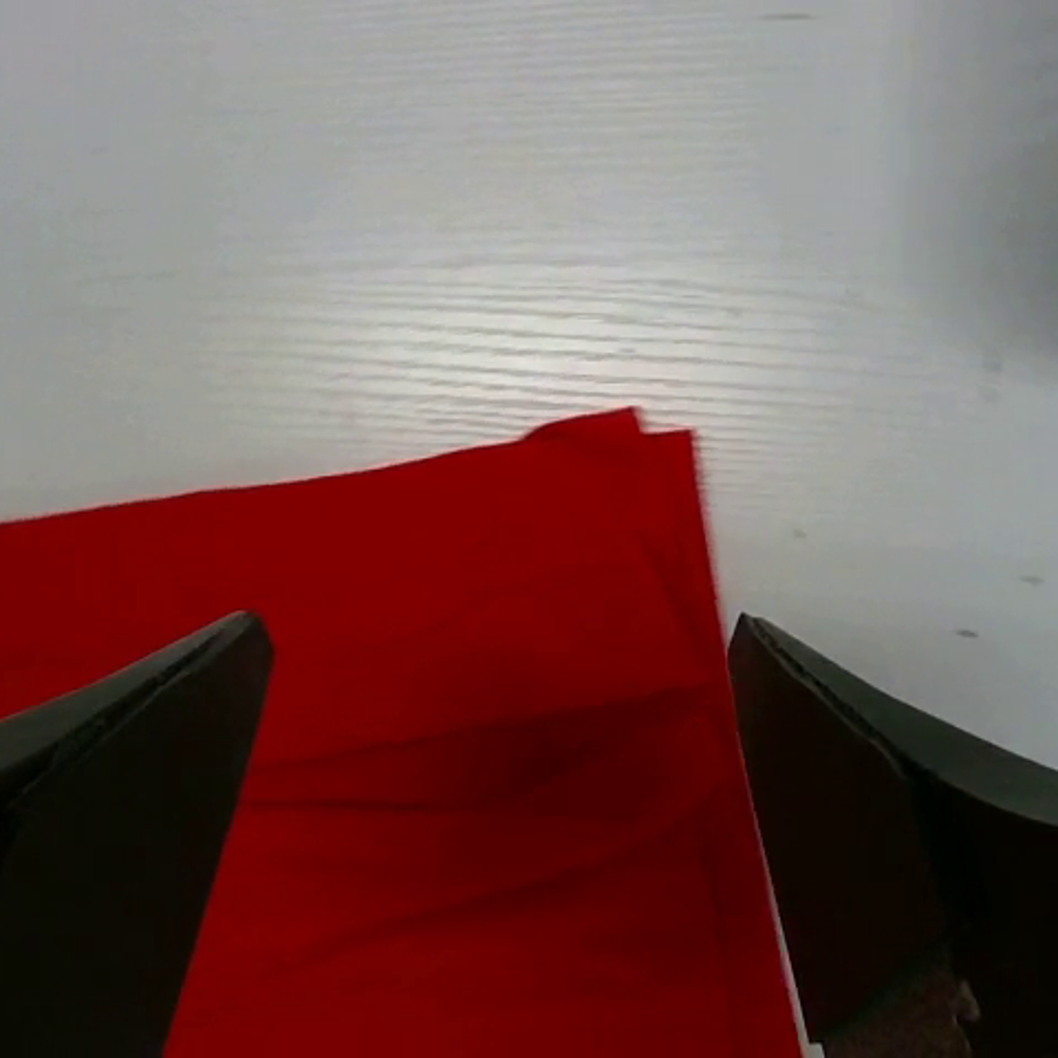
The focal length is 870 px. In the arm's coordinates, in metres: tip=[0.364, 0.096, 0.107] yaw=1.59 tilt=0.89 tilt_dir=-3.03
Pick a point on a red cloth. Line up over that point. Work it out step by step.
Red cloth: at (492, 854)
Spot straight below the gripper: (552, 601)
Offset right in the picture ≈ -0.016 m
Offset up in the picture ≈ -0.073 m
Picture right, in the arm's axes = (cos(yaw), sin(yaw)) = (cos(1.59), sin(1.59)) = (-0.019, 1.000)
Picture up, in the arm's axes = (-sin(yaw), cos(yaw)) = (-1.000, -0.019)
Move = offset right × picture right + offset up × picture up = -0.016 × (-0.019, 1.000) + (-0.073) × (-1.000, -0.019) = (0.073, -0.015) m
New position = tip + move = (0.364, 0.096) + (0.073, -0.015) = (0.437, 0.081) m
Length of the move = √(0.073² + (-0.015)²) = 0.075 m
Lined up before the move (within 0.02 m)? 0.075 ≥ 0.02, so no
